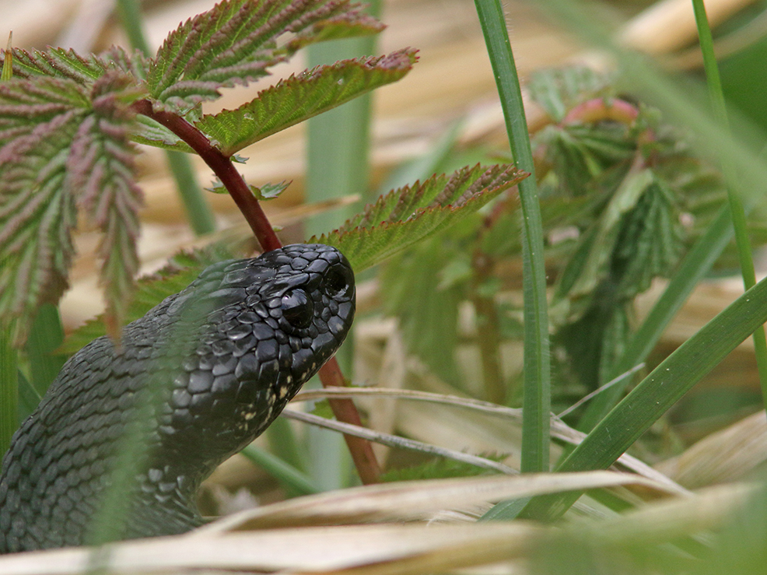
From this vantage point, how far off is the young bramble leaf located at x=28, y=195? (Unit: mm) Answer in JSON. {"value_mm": 147}
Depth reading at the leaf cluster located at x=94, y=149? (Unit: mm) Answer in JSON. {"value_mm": 148}
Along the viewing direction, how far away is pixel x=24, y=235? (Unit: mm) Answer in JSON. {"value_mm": 146}
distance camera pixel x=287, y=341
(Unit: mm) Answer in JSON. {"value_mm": 178}
